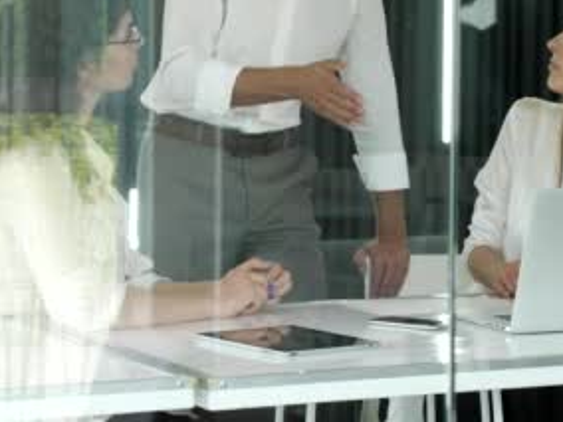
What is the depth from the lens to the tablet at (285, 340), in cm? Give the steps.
Edge pixels: (198, 340), (373, 342)
True span across the line of sight ≈ 26.1 cm
Apparent span = √((373 - 198)² + (342 - 340)²) = 175 px
Focal length ≈ 1920 px
Distance = focal length · true span / apparent span = 1920 · 26.1 / 175 = 286.4 cm
